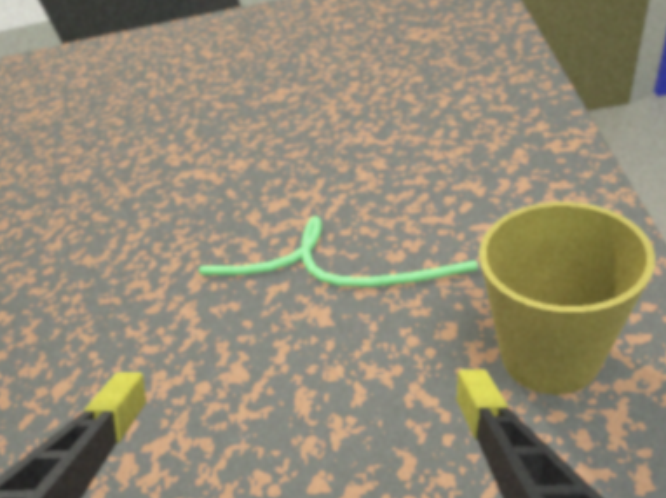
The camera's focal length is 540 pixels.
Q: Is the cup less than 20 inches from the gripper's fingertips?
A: Yes.
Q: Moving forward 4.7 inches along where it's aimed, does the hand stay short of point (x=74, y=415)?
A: Yes.
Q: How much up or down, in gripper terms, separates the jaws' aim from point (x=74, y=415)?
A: 3.9 inches down.
